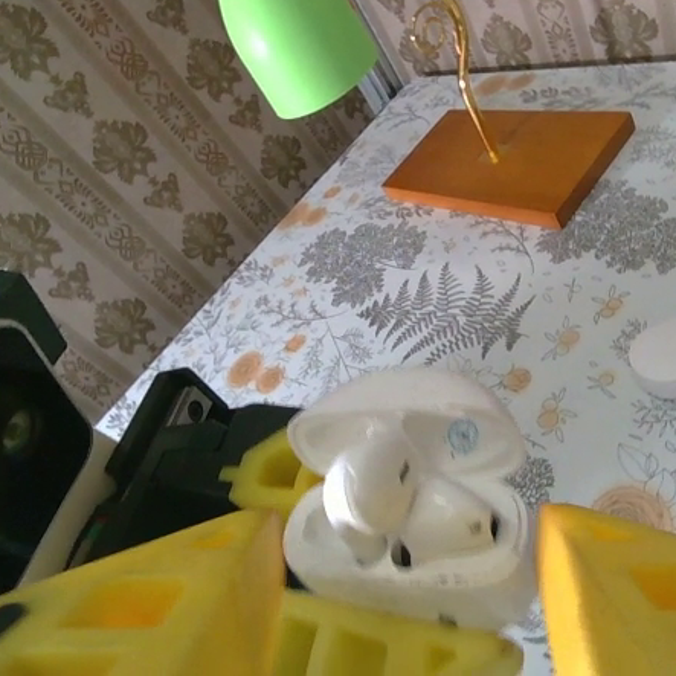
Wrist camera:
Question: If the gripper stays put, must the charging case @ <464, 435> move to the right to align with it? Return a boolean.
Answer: False

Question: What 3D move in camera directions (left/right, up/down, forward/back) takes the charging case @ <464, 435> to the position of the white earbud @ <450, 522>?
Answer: 0.3 centimetres left, 1.4 centimetres down, 0.6 centimetres back

